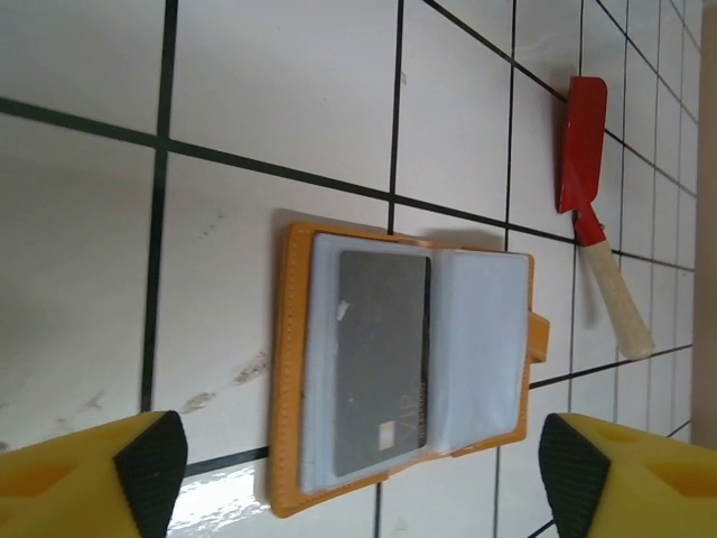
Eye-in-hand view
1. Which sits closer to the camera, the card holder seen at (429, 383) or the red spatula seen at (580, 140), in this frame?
The card holder
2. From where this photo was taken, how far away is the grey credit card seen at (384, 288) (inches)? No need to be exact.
~7 in
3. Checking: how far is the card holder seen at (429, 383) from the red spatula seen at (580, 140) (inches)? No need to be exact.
~9 in
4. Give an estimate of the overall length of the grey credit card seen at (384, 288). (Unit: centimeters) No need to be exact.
~9 cm
